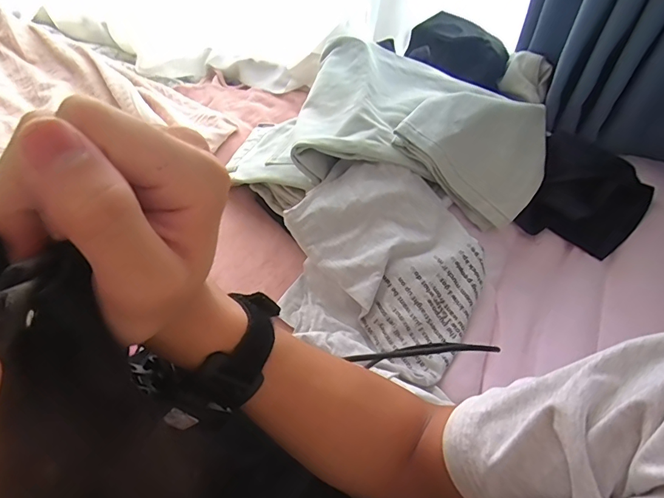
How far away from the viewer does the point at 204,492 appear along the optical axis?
312mm

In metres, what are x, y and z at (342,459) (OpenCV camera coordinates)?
(0.006, 0.136, 0.282)

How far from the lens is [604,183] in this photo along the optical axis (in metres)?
0.640

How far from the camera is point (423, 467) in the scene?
0.299 metres

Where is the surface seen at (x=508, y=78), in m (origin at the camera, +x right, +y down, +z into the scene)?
(0.318, -0.307, 0.788)

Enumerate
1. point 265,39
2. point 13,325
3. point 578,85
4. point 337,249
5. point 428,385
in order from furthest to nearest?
point 265,39, point 578,85, point 337,249, point 428,385, point 13,325

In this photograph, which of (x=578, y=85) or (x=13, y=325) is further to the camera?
(x=578, y=85)

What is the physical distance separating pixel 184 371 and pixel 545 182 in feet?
1.978

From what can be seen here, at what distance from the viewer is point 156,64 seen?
3.595 feet

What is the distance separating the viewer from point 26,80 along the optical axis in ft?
3.422

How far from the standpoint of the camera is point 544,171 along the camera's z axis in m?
0.642

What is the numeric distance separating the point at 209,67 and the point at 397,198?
29.19 inches

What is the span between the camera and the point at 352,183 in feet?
1.950

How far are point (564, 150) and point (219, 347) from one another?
60.9 cm

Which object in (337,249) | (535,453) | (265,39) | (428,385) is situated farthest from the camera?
(265,39)

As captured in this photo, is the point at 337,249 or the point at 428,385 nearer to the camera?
the point at 428,385

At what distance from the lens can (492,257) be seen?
627 millimetres

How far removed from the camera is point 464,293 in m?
0.554

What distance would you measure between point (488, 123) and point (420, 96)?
0.374ft

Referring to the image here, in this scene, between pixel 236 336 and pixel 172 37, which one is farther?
pixel 172 37

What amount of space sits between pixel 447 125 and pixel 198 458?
0.495 meters

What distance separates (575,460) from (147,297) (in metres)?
0.222

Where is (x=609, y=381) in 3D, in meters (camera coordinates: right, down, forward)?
(0.153, 0.073, 0.241)
